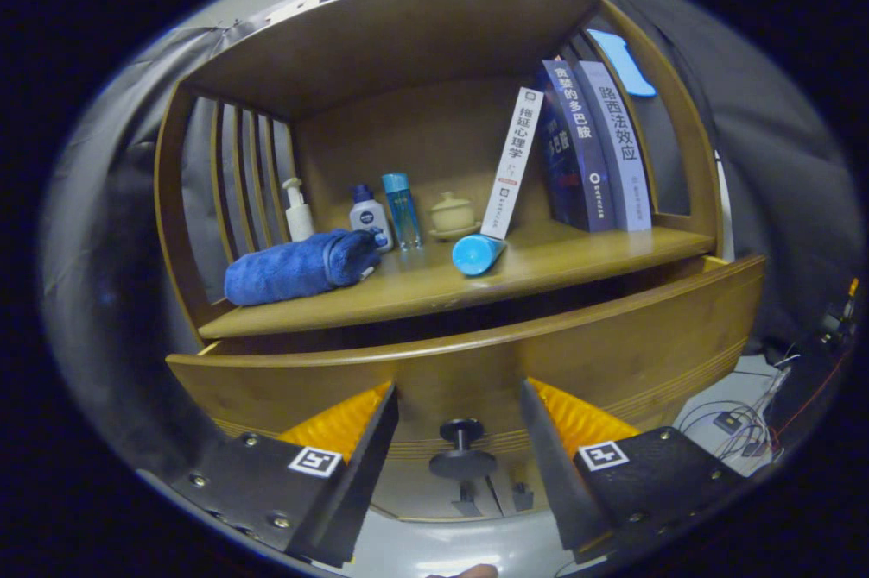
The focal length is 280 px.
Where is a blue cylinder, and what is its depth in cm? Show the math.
Position in the image: (477, 253)
Edges: (458, 240), (493, 266)
Apparent size = √((493 − 458)² + (266 − 240)²) = 44 px
Actual size ≈ 3.4 cm
Distance from the camera = focal length × actual size ÷ apparent size = 280 × 3.4 ÷ 44 = 21.6 cm
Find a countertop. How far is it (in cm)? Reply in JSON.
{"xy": [574, 263], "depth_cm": 20.0}
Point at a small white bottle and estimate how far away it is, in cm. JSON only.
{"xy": [369, 213], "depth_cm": 44.0}
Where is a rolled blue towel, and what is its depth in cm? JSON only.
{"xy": [301, 267], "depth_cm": 24.3}
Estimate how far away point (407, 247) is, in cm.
44.8
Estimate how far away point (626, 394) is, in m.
0.147
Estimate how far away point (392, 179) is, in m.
0.406
